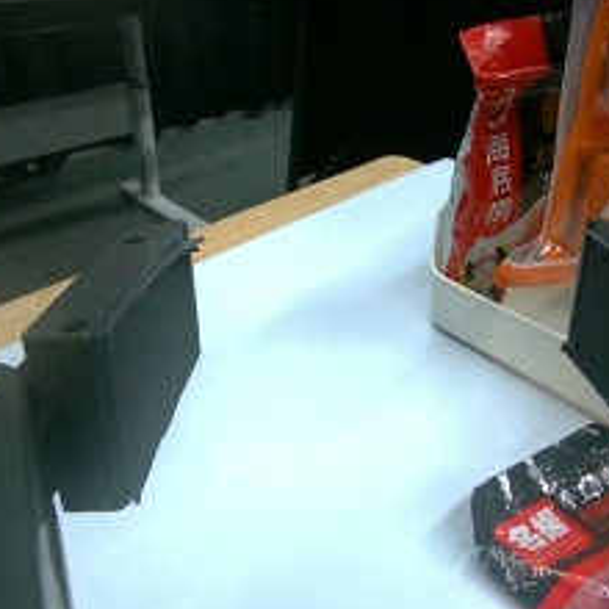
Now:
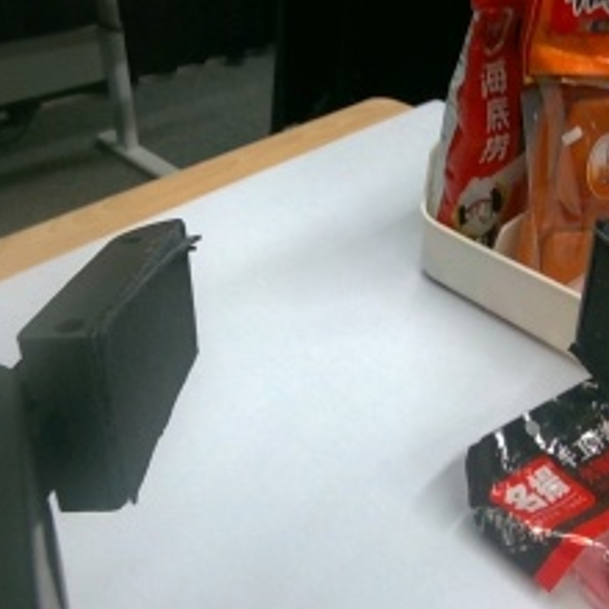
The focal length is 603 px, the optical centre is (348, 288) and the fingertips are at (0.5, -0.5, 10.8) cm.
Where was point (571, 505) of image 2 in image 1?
[571, 544]
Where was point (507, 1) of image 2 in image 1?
[509, 83]
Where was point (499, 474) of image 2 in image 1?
[503, 515]
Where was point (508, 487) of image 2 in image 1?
[511, 527]
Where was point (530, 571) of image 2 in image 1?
[531, 607]
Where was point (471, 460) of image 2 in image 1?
[477, 501]
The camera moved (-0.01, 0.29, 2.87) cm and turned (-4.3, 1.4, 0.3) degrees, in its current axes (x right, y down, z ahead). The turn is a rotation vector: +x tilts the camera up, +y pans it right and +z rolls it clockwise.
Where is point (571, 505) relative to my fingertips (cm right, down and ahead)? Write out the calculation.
In image 1: (571, 544)
Lens distortion: small
Without the rotation = (571, 544) rotated by (4.3, -1.4, -0.3) degrees = (550, 489)
Shift in x = 550 − 571 = -21 px
Pixels from centre = 550 − 348 = 202 px
Depth = (focal length × move right − pixels from centre × move ahead) / shift = (603 × (-0.01) − 202 × 2.87) / (-21) = (-6.03 − 579.74) / (-21) = -585.77 / (-21) = 27.9 cm
Right of the camera = (x − centre x) × depth / focal length = (571 − 348) × 27.9 / 603 = 10.3 cm
Down from the camera = (y − centre y) × depth / focal length = (505 − 288) × 27.9 / 603 = 10.0 cm
Offset = (right, down, depth) − fingertips = (10.3, 10.0, 27.9) − (0.5, -0.5, 10.8) = (9.8, 10.5, 17.1) cm
Would the fingertips close on that exact spot? no
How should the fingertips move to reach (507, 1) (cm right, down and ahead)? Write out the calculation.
In image 1: (509, 83)
Lens distortion: small
Without the rotation = (509, 83) rotated by (4.3, -1.4, -0.3) degrees = (497, 32)
Shift in y = 32 − 1 = 31 px
Pixels from centre = 32 − 288 = -256 px
Depth = (focal length × move down − pixels from centre × move ahead) / shift = (603 × 0.29 − (-256) × 2.87) / 31 = (174.87 − (-734.72)) / 31 = 909.59 / 31 = 29.3 cm
Right of the camera = (x − centre x) × depth / focal length = (507 − 348) × 29.3 / 603 = 7.7 cm
Down from the camera = (y − centre y) × depth / focal length = (1 − 288) × 29.3 / 603 = -13.9 cm
Offset = (right, down, depth) − fingertips = (7.7, -13.9, 29.3) − (0.5, -0.5, 10.8) = (7.2, -13.4, 18.5) cm
Would the fingertips close on that exact spot? no
